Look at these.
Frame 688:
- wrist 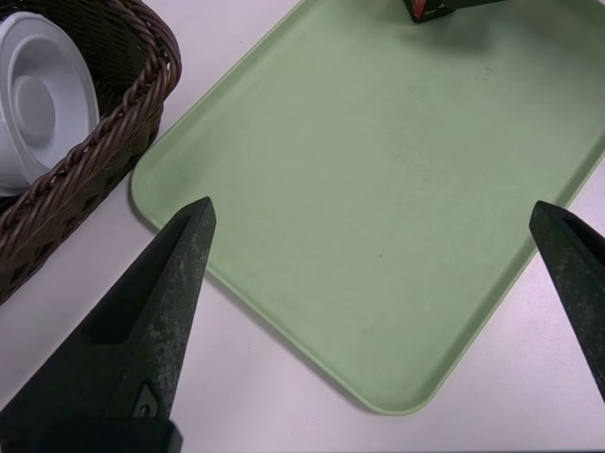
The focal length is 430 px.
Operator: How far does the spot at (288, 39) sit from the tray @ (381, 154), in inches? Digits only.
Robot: 5.0
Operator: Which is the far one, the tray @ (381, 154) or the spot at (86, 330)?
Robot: tray @ (381, 154)
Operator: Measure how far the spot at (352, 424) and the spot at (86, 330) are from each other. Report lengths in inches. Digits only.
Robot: 9.8
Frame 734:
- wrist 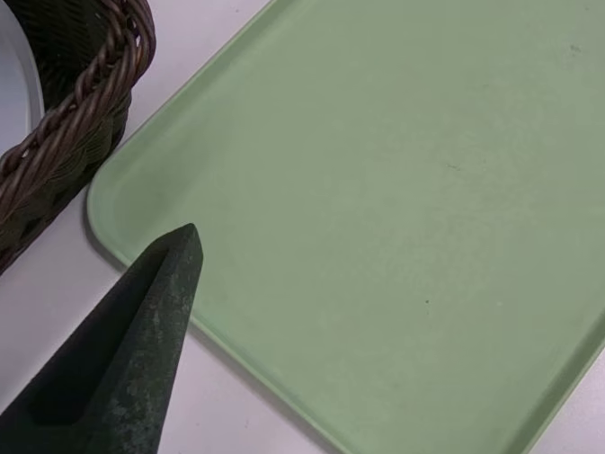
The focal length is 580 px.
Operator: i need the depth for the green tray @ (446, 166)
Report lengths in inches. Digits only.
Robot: 13.0
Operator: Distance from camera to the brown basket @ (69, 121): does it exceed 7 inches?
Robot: Yes
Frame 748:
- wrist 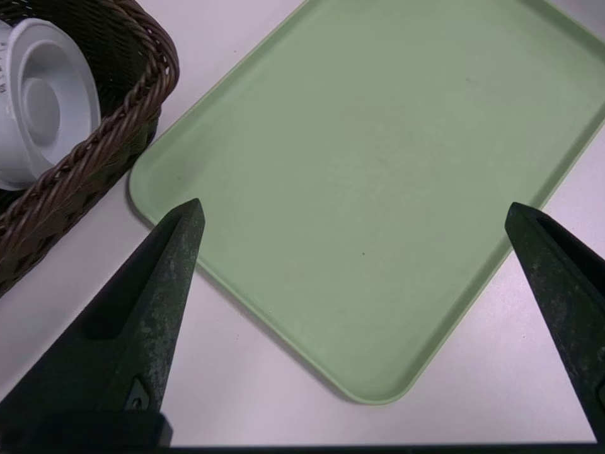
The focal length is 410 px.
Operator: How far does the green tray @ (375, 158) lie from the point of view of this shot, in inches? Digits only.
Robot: 13.3
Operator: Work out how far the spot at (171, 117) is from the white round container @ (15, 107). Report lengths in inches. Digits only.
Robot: 5.1
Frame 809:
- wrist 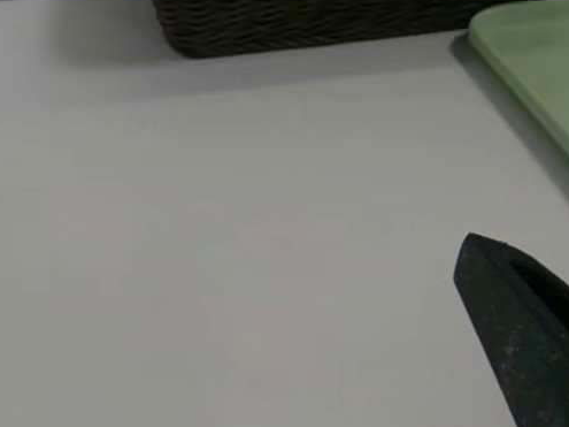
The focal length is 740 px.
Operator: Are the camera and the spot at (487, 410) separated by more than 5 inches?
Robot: Yes
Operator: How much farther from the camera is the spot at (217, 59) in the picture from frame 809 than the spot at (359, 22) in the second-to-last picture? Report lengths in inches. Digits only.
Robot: 4.2
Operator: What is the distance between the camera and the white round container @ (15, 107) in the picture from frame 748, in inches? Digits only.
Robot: 9.1
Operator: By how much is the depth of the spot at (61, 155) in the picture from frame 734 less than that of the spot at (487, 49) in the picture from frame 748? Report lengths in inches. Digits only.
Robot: 4.6
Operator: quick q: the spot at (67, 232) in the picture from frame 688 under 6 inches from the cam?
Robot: No
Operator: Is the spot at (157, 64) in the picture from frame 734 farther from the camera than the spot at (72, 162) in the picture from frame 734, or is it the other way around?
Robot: spot at (157, 64) in the picture from frame 734
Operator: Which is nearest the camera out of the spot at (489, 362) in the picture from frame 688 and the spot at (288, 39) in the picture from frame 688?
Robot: spot at (489, 362) in the picture from frame 688
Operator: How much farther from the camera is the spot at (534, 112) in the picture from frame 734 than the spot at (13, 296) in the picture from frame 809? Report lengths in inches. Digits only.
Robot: 1.9
